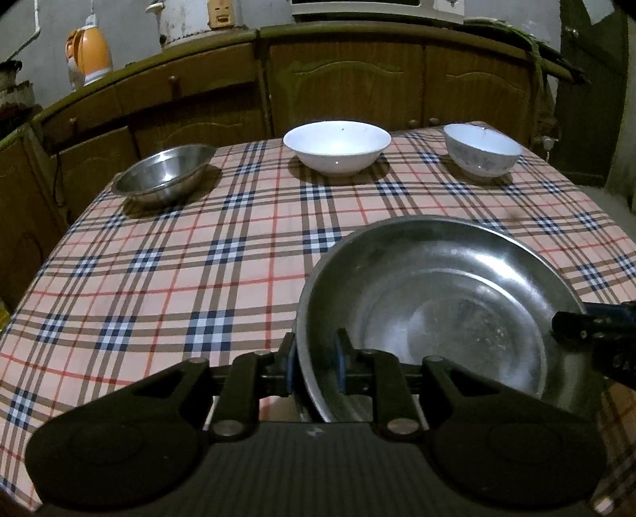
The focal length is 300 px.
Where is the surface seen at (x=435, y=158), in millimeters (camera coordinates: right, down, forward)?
(198, -188, 443)

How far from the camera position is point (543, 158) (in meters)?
0.673

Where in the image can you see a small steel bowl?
(164,176)

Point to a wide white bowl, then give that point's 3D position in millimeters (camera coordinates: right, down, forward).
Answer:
[336, 147], at (31, -196, 441)

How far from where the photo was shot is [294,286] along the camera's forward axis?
0.838 feet

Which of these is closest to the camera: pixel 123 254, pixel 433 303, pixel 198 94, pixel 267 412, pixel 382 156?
pixel 267 412

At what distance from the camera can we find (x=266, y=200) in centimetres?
36.5

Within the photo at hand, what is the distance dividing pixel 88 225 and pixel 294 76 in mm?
535

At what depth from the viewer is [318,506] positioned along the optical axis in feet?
0.125

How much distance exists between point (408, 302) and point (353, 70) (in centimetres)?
61.2

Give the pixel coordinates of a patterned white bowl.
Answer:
(482,150)

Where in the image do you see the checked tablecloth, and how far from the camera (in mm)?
(159, 278), 276 mm

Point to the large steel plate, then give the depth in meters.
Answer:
[449, 302], 0.203 meters

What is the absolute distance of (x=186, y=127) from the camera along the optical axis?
2.120 ft

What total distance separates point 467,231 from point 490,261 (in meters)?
0.032

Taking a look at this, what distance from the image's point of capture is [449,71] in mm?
559

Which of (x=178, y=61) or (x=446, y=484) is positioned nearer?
(x=446, y=484)

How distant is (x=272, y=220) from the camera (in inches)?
13.05

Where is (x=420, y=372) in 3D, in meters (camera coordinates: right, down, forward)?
(0.037, 0.036, 0.098)

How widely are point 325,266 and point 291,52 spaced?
24.06 inches

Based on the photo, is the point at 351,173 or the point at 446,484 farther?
the point at 351,173

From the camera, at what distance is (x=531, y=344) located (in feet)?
0.553
